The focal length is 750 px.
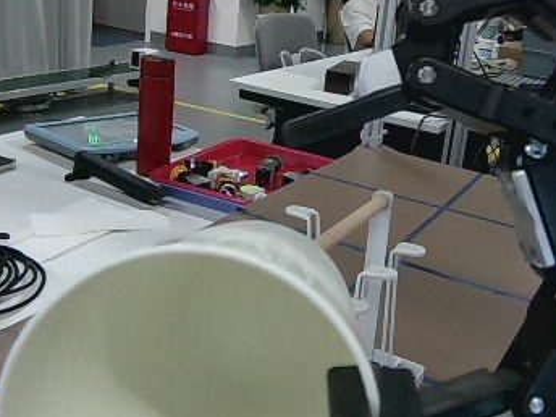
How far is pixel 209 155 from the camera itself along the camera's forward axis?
57.83 inches

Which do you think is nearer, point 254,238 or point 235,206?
point 254,238

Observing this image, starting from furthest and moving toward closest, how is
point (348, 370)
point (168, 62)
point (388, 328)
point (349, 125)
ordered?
point (168, 62), point (388, 328), point (349, 125), point (348, 370)

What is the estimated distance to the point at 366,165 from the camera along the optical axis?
1.357 m

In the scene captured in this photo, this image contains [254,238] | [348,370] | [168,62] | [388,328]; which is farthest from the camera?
[168,62]

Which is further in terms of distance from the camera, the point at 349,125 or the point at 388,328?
the point at 388,328

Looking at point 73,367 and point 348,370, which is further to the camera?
point 73,367

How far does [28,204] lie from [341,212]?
20.19 inches

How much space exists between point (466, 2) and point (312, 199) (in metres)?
0.958

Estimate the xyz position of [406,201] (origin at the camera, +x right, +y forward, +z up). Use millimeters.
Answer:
(208, 1208, 12)

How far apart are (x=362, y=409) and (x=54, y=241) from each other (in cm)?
104.4

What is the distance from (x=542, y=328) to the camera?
22.6 centimetres

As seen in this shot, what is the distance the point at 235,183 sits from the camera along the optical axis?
1336mm

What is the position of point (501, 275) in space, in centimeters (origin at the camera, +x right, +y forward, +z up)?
(29.3, 97.5, -8.8)

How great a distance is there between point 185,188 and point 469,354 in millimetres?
655

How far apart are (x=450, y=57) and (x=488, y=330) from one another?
0.670m

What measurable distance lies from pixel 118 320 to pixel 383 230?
51.7 cm

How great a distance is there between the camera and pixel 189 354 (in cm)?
22.9

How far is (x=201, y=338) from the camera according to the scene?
0.755 feet

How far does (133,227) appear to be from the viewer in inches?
47.31

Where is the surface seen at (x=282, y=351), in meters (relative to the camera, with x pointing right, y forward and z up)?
(0.001, 0.229, -0.043)

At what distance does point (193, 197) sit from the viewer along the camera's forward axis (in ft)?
4.208

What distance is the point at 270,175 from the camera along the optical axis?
1401mm
